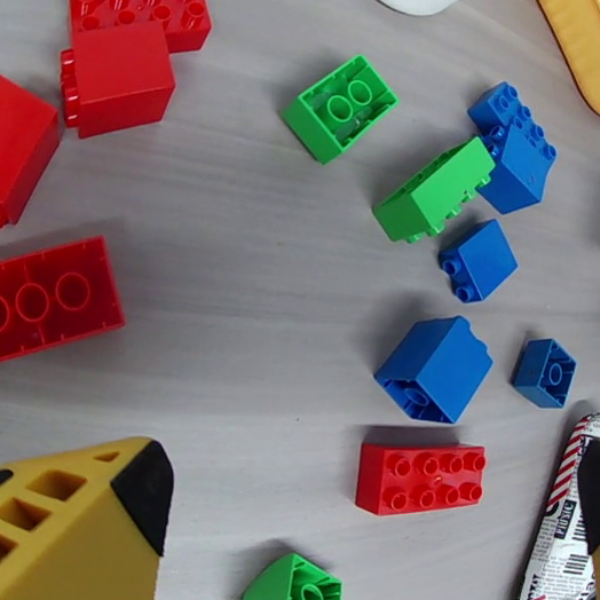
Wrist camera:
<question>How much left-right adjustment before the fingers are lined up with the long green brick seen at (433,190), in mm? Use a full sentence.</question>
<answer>The lateral move that lines the hand up with the long green brick seen at (433,190) is 33 mm to the right.</answer>
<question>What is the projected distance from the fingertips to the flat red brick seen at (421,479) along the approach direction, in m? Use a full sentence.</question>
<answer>The approach depth from the fingertips to the flat red brick seen at (421,479) is about 0.073 m.</answer>
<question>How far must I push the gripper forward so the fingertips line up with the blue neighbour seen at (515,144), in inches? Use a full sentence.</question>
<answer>For the fingertips to be even with the blue neighbour seen at (515,144), the arm must advance 8.2 in.</answer>
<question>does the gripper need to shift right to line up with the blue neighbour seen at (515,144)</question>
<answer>Yes</answer>
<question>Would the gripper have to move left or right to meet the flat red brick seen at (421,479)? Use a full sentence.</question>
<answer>For alignment with the flat red brick seen at (421,479), the direction of travel is right.</answer>
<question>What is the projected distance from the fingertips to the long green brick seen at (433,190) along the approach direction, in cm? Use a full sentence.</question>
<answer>Along the tool axis, the long green brick seen at (433,190) sits beyond the tool tip by 15.2 cm.</answer>
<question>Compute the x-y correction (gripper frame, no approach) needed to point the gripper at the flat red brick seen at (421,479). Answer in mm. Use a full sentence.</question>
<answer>The alignment correction needed for the flat red brick seen at (421,479) in gripper coordinates is 27 mm to the right and 104 mm down.</answer>
